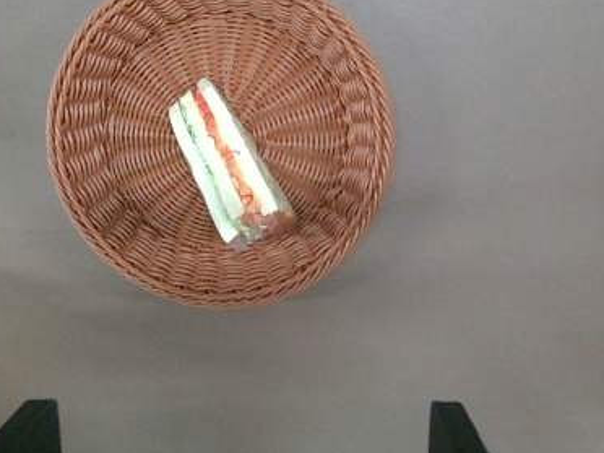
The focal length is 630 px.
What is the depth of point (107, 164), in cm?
57.7
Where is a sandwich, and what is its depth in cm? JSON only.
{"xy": [229, 164], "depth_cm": 49.5}
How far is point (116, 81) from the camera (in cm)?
56.0
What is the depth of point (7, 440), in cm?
12.6
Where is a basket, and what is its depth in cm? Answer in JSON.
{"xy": [112, 70], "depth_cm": 55.4}
